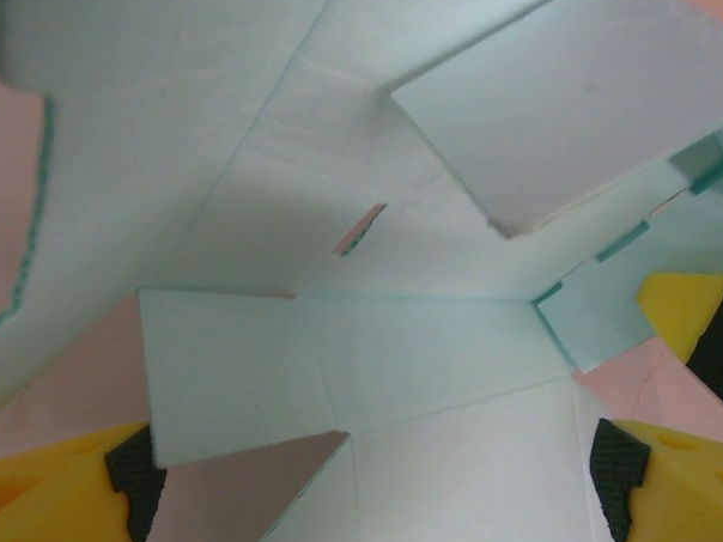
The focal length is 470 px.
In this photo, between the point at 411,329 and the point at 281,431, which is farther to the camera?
the point at 411,329

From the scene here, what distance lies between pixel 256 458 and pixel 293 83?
146mm

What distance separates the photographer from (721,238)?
17.6cm

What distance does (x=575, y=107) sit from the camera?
0.226ft

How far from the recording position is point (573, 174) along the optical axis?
0.065 meters

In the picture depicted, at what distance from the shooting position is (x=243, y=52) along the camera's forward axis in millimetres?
66

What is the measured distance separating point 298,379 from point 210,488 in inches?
3.04

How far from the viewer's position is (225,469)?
169mm

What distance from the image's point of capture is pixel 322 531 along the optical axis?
0.107m

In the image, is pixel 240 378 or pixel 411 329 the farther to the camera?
pixel 411 329

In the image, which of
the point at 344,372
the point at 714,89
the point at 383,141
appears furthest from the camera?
the point at 344,372

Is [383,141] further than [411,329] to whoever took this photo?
No

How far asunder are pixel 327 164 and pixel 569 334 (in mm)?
168

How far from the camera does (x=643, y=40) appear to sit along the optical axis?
0.070 meters

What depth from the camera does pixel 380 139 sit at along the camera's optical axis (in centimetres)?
9.3

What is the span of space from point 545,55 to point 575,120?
14 millimetres

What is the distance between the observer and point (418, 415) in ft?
0.458

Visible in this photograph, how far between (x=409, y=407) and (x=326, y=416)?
0.104 feet

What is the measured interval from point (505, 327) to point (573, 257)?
0.140 feet

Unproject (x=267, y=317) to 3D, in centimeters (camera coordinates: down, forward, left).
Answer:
(1.2, 12.1, 2.4)

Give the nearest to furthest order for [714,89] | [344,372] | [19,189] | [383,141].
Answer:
[714,89]
[383,141]
[344,372]
[19,189]

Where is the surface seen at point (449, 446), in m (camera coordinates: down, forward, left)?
(0.054, 0.144, -0.027)

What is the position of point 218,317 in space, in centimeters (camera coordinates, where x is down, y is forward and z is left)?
(1.1, 11.2, 3.4)
